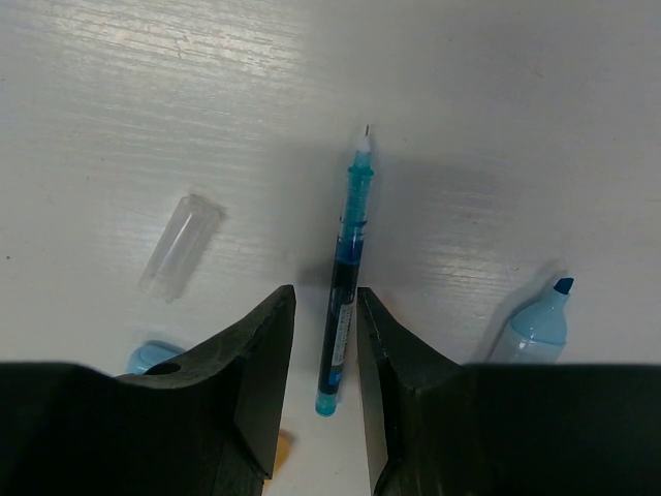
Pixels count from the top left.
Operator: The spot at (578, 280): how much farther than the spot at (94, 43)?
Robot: About 1.4 in.
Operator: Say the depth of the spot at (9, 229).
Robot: About 5.8 in.
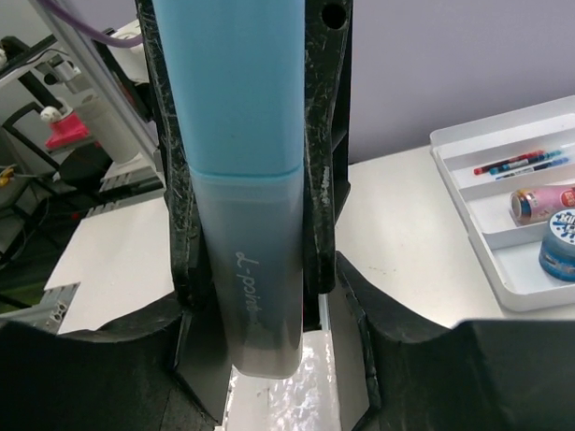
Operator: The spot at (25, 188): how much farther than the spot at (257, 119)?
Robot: About 85.3 in.
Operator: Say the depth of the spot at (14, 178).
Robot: About 89.1 in.
